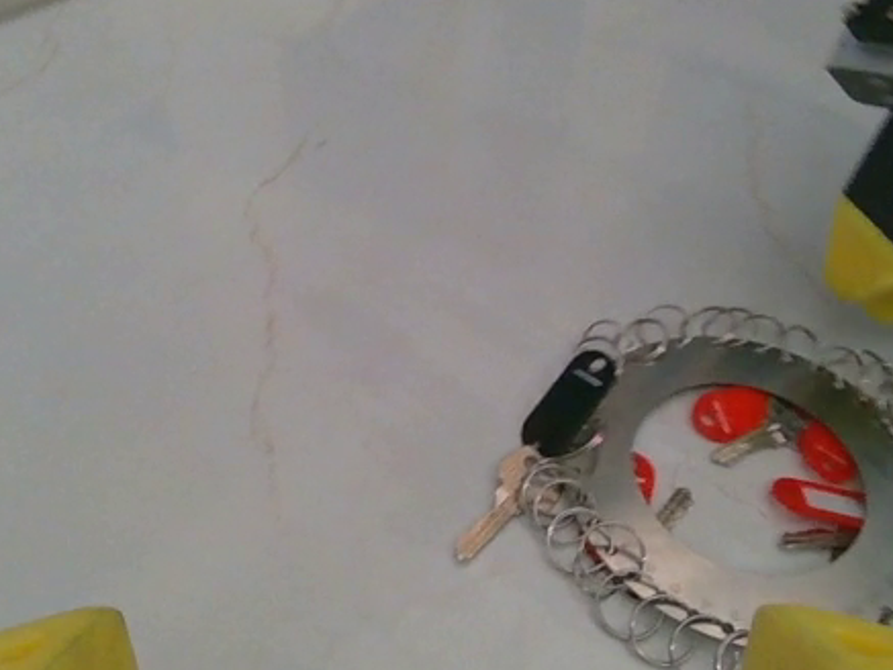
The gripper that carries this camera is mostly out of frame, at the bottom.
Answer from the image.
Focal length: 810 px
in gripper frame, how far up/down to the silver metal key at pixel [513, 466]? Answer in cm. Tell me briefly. It's 10.0 centimeters down in the gripper's frame.
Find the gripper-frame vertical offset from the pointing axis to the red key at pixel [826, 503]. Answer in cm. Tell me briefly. Go 11.1 centimeters down.
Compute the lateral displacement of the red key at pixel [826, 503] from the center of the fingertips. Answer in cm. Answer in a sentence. Relative to the jaws, the side-to-side position of the red key at pixel [826, 503] is 14.8 centimeters right.
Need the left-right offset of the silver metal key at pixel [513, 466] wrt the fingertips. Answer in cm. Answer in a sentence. The left/right displacement of the silver metal key at pixel [513, 466] relative to the tool tip is 3.0 centimeters right.
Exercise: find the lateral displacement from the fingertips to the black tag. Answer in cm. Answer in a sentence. Centering the tool tip on the black tag calls for a sideways translation of 5.3 centimeters right.
